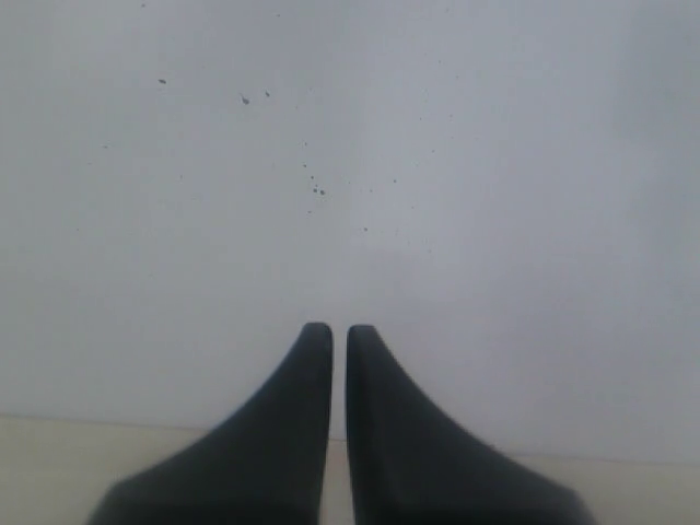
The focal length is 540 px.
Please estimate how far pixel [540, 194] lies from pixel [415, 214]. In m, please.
0.153 metres
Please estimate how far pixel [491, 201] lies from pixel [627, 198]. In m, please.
0.168 metres
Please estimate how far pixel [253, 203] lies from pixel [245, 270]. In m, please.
0.083 metres
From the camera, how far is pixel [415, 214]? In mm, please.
640 millimetres
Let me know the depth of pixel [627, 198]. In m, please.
0.660 metres
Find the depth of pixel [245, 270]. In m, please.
0.647 metres
